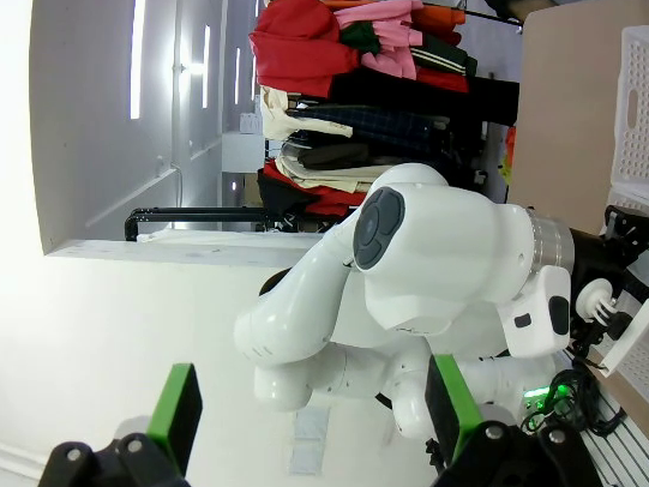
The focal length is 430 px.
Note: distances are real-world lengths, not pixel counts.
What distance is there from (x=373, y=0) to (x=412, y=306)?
1.733 metres

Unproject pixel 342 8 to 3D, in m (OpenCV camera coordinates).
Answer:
(0.083, -0.991, 1.659)

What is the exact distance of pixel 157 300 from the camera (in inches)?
73.98

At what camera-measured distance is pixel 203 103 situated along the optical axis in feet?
15.707

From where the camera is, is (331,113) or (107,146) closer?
(331,113)

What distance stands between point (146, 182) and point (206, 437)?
2065 mm

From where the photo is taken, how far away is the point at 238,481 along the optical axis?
224.9 cm

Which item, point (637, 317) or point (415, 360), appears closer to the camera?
point (637, 317)

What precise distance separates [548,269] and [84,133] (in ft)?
8.137

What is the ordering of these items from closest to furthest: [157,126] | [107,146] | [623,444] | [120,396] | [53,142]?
1. [623,444]
2. [53,142]
3. [120,396]
4. [107,146]
5. [157,126]

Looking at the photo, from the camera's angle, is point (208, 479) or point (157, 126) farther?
point (157, 126)

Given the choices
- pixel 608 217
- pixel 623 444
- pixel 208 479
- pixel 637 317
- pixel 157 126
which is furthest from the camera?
pixel 157 126

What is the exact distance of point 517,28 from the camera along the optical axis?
90.06 inches

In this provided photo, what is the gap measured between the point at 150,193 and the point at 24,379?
1.831 m

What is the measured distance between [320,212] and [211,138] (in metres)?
3.607

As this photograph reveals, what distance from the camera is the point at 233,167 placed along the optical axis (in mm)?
5859

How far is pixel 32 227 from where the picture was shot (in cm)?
174.1

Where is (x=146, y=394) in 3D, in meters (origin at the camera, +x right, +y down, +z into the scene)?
(-0.911, 0.779, 2.027)

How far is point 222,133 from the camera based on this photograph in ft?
19.006

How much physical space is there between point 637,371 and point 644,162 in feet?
0.894

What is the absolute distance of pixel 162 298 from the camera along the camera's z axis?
1.875 m

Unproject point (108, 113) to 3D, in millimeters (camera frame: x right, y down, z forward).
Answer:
(-1359, -828, 2436)

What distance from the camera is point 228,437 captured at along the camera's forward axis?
2132mm
